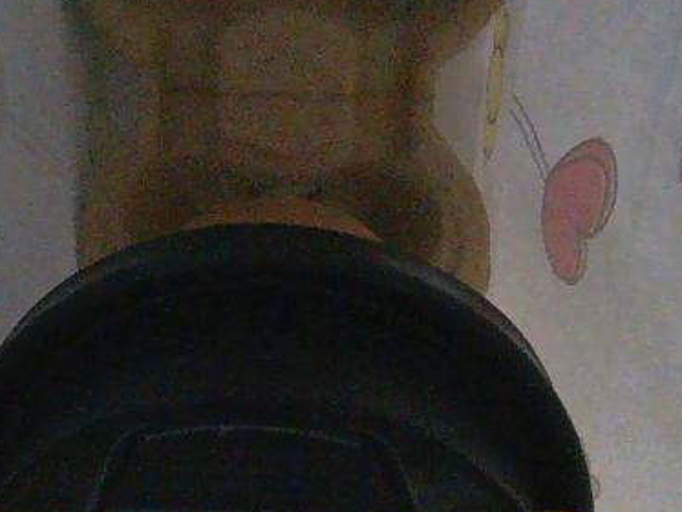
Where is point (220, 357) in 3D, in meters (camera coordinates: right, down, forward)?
(-0.013, 0.011, 0.073)

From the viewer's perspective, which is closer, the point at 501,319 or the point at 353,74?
the point at 501,319

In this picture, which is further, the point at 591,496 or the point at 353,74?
the point at 353,74

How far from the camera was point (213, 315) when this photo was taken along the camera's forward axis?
79mm

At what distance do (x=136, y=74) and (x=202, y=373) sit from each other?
4.68 inches

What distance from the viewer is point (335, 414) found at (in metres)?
0.07

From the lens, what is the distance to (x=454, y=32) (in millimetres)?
168

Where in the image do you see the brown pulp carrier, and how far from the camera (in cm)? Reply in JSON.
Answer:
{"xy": [280, 59], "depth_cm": 16.6}

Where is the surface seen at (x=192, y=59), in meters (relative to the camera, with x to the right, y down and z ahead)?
(-0.035, -0.046, 0.167)

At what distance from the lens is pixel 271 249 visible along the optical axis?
0.08 m

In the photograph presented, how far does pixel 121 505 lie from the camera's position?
6.9 cm

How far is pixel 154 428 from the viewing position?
0.221 ft

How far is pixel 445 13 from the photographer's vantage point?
16.7 centimetres

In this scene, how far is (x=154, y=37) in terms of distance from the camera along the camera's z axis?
0.17 m

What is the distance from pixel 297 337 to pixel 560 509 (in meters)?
0.04

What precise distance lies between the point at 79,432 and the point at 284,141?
0.12 m

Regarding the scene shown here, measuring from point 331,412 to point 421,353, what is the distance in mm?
18
